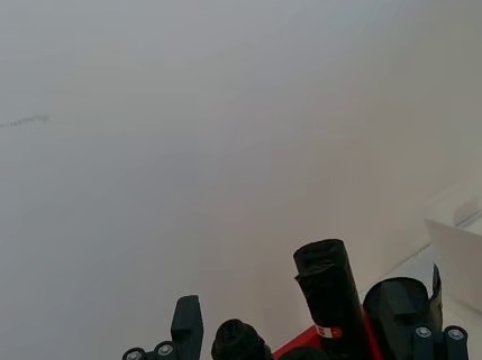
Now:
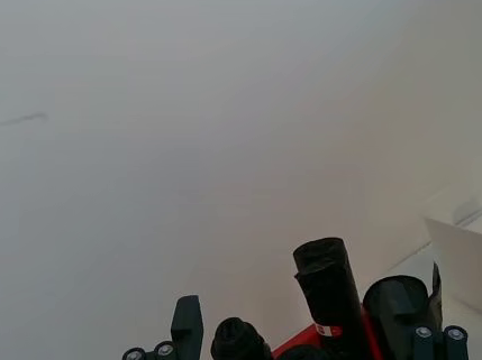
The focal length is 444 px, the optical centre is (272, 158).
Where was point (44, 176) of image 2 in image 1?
[45, 178]
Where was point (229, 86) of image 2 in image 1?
[230, 88]
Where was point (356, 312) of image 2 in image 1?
[357, 313]
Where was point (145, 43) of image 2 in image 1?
[146, 44]
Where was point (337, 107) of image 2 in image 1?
[337, 108]
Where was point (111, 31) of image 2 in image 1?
[112, 33]
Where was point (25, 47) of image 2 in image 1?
[26, 49]
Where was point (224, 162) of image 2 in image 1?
[224, 163]
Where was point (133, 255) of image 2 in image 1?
[133, 256]
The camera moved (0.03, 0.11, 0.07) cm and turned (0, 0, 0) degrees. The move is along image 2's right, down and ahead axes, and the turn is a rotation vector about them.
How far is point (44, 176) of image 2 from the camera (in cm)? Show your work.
Match in image 1: (45, 178)
Lens distortion: small
Without the rotation = (45, 178) rotated by (0, 0, 0) degrees = (45, 178)
Shift in y = 178 − 176 = 2 px, too small to triangulate
Depth ≈ 41.1 cm
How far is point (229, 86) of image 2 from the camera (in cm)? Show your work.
Match in image 1: (230, 88)
Lens distortion: small
Without the rotation = (230, 88) rotated by (0, 0, 0) degrees = (230, 88)
Shift in y = 88 − 86 = 2 px, too small to triangulate
Depth ≈ 48.6 cm
